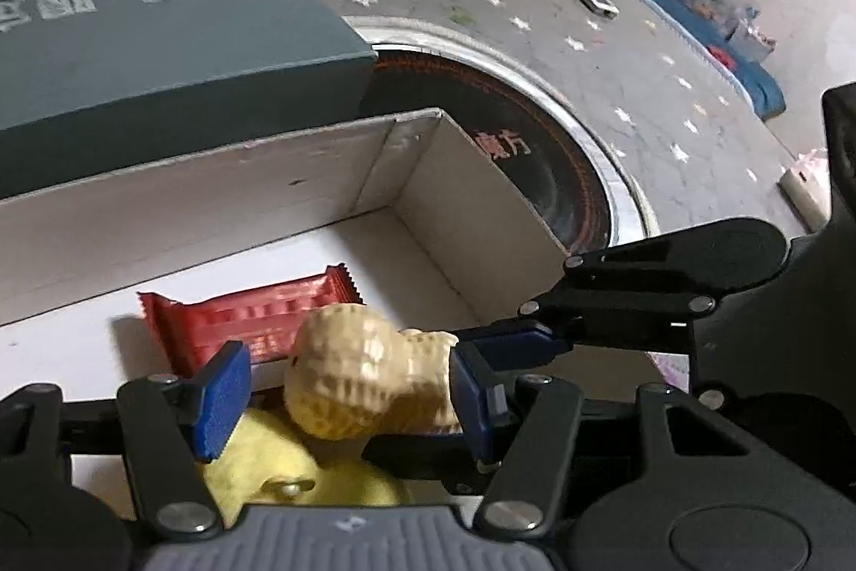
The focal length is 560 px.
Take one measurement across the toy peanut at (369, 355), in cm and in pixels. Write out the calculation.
Physical size ≈ 4.1 cm
Endpoints: (369, 307), (369, 438)
Apparent size = 438 - 307 = 131 px
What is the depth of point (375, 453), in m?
0.163
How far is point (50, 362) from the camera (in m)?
0.190
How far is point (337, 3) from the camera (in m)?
0.443
